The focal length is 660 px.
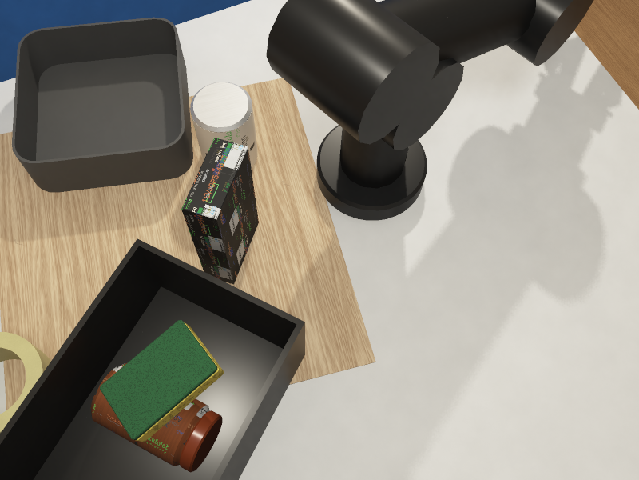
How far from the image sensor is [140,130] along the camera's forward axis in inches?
35.12

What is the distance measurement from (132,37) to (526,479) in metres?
0.754

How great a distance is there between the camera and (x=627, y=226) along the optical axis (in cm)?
84.9

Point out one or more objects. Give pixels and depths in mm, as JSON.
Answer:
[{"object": "sponge", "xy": [160, 381], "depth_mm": 639}, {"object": "can", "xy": [224, 117], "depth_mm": 775}, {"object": "box", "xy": [222, 210], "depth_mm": 655}, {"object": "bin", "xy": [102, 105], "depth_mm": 909}]

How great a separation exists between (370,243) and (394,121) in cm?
23.6

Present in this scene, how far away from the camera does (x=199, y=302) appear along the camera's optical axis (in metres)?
0.769

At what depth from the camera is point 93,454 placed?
2.332 ft

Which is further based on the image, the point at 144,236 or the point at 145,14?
the point at 145,14

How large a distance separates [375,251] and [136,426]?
356mm

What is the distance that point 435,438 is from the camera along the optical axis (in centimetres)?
73.0

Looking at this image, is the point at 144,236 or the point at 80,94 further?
the point at 80,94

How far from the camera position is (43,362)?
71.4cm

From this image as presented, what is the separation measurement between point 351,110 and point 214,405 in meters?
0.371

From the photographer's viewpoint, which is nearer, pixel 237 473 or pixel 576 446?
pixel 237 473

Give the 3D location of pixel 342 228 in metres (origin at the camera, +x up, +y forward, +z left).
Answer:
(0.015, 0.840, -0.029)

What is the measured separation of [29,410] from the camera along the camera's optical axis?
2.053ft

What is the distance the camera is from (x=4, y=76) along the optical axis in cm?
110.5

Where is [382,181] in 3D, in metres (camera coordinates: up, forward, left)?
(0.073, 0.811, -0.077)
